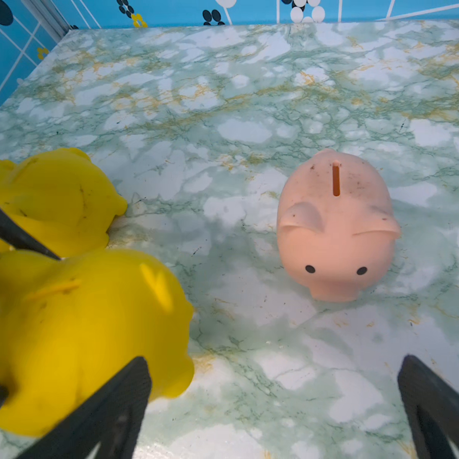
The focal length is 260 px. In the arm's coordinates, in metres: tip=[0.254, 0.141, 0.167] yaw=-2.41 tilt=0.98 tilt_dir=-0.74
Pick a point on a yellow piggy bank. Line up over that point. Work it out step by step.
Yellow piggy bank: pixel (88, 311)
Spot straight below the gripper: (295, 375)
Error right in the picture ≈ -0.096 m
Error up in the picture ≈ 0.025 m
Picture right, in the arm's axes = (cos(yaw), sin(yaw)) = (cos(-2.41), sin(-2.41)) = (-0.744, -0.668)
Picture up, in the arm's axes = (-sin(yaw), cos(yaw)) = (0.668, -0.744)
Move = error right * picture right + error up * picture up = -0.096 * (-0.744, -0.668) + 0.025 * (0.668, -0.744) = (0.088, 0.046) m
Goal = tip + move = (0.254, 0.141) + (0.088, 0.046) = (0.342, 0.187) m
Length of the move = sqrt(0.088^2 + 0.046^2) = 0.099 m
Lined up to begin with (within 0.02 m)? 0.099 >= 0.02, so no
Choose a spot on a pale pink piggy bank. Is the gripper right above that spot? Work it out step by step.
Pale pink piggy bank: pixel (338, 230)
Spot straight below the gripper: (295, 375)
Error right in the picture ≈ 0.040 m
Error up in the picture ≈ 0.080 m
Picture right, in the arm's axes = (cos(yaw), sin(yaw)) = (cos(-2.41), sin(-2.41)) = (-0.744, -0.668)
Picture up, in the arm's axes = (-sin(yaw), cos(yaw)) = (0.668, -0.744)
Move = error right * picture right + error up * picture up = 0.040 * (-0.744, -0.668) + 0.080 * (0.668, -0.744) = (0.024, -0.086) m
Goal = tip + move = (0.254, 0.141) + (0.024, -0.086) = (0.278, 0.055) m
Length of the move = sqrt(0.024^2 + (-0.086)^2) = 0.089 m
Lined up (within 0.02 m)? 0.089 >= 0.02, so no
